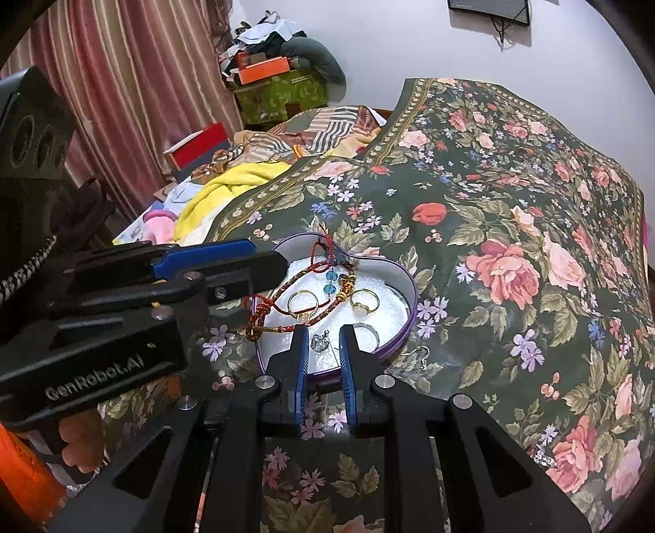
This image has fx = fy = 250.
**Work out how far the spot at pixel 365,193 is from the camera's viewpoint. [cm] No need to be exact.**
23

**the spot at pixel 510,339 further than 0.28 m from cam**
No

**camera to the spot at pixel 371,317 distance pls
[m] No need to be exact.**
0.14

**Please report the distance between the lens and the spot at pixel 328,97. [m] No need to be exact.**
1.43

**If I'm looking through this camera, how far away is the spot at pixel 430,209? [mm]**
187

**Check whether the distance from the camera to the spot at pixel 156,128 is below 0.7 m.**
No

